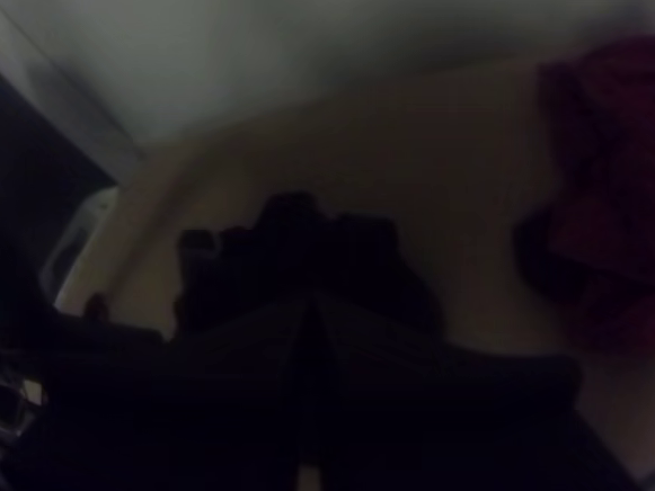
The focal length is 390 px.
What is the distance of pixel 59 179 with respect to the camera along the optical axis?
1.380 m

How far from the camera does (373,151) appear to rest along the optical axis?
43.0 centimetres

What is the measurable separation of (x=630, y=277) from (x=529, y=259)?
0.287 feet

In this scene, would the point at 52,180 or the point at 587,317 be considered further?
the point at 52,180

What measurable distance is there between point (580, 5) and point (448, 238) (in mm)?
399

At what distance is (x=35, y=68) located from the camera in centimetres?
95.1

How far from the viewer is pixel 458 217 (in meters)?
0.320

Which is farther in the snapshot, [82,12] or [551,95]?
[82,12]

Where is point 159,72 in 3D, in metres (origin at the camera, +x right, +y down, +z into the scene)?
(-0.407, -0.409, 0.803)

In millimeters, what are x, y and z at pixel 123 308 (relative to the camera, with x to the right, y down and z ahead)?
(-327, 109, 561)

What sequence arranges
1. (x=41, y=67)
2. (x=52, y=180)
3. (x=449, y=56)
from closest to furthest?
(x=449, y=56)
(x=41, y=67)
(x=52, y=180)

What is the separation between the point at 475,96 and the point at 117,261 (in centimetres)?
67.2

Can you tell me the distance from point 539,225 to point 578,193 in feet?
0.169

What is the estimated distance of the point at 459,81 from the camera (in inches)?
16.16

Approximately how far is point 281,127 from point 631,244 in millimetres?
523

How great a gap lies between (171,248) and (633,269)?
579 millimetres

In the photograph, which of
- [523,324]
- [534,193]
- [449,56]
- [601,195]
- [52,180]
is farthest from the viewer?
[52,180]

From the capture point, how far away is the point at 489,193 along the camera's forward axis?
0.314 m

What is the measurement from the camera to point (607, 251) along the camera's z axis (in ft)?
0.576

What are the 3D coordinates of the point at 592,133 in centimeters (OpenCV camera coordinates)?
(18.3, -7.0, 21.2)

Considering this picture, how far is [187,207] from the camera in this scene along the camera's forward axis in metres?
0.615

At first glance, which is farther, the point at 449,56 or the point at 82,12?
the point at 82,12

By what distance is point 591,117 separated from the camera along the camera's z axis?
20.9 centimetres
